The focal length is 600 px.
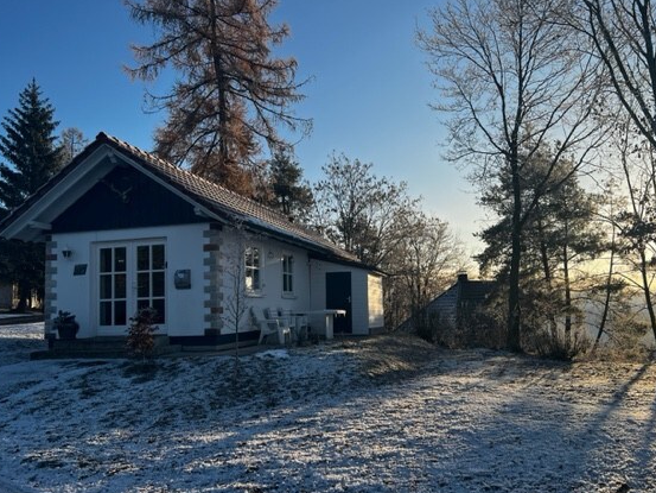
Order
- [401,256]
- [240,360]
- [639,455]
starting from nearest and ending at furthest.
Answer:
[639,455]
[240,360]
[401,256]

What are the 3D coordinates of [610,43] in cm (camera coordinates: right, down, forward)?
(667, -479, 1409)

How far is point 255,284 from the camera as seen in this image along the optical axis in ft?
51.3

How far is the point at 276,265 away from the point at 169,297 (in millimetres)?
3938

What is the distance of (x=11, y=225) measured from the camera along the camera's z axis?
15.0m

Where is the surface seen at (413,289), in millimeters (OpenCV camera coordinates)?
(6095, 3052, 42521)

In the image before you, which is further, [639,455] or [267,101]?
[267,101]

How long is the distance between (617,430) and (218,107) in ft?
79.4

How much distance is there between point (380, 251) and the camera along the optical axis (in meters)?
40.7

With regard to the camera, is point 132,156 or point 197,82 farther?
point 197,82

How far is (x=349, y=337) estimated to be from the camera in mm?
18492

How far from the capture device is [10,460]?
6764 mm

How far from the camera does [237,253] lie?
48.1 feet

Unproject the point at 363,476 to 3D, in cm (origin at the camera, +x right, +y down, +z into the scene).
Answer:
(32, 205, 529)

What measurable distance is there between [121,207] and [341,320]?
8.85 m

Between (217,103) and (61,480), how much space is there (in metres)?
23.6

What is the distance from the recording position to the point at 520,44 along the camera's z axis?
17849 millimetres

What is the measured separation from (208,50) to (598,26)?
17.4 meters

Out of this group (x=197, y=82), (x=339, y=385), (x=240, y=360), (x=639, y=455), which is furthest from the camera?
(x=197, y=82)

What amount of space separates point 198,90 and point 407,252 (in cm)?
2000

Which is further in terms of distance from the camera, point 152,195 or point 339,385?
point 152,195

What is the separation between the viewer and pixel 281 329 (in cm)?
1507

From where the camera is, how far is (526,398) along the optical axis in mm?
8270
